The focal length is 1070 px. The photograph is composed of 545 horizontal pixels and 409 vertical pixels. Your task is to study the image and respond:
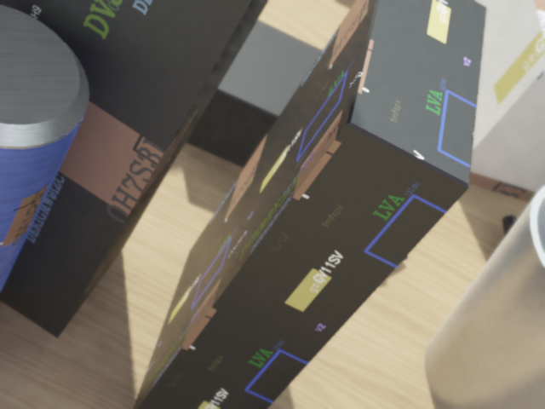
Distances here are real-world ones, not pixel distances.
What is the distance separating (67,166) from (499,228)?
0.287m

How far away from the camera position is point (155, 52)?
30.6 centimetres

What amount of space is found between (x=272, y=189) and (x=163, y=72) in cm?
5.5

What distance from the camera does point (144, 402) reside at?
0.386 meters

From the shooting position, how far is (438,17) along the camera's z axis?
0.333 m

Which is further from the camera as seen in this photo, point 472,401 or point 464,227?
point 464,227

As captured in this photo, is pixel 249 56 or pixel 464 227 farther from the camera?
pixel 464 227

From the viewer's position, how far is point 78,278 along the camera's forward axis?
378mm

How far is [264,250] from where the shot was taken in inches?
12.58

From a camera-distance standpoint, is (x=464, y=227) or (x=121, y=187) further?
(x=464, y=227)

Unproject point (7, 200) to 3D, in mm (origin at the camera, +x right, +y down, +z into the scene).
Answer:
(-74, -1, 298)

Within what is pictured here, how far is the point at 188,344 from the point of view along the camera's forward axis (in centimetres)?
35.8

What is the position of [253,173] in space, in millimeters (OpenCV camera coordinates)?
(-7, -11, 392)

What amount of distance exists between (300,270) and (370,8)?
3.23 inches

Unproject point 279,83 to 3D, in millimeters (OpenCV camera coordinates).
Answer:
(3, -55, 494)

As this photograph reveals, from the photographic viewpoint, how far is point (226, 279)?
0.342m

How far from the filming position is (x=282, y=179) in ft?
1.086

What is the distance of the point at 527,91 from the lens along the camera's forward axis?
52.3cm

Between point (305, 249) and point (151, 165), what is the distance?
0.185 feet

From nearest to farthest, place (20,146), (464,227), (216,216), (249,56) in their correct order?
(20,146) → (216,216) → (249,56) → (464,227)

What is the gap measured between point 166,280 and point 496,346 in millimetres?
137

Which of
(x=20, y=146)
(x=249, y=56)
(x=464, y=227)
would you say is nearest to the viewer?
(x=20, y=146)

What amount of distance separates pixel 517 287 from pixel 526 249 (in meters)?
0.016
